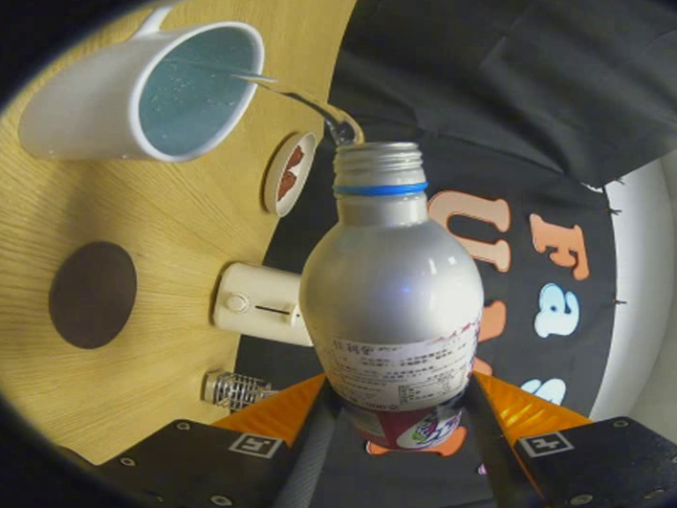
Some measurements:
Where in the image do you see the wood-grain tabletop, and how far from the camera (in cm)?
(175,215), 28.2 centimeters
What depth does the camera see point (190,247) at? [cm]
34.2 centimeters
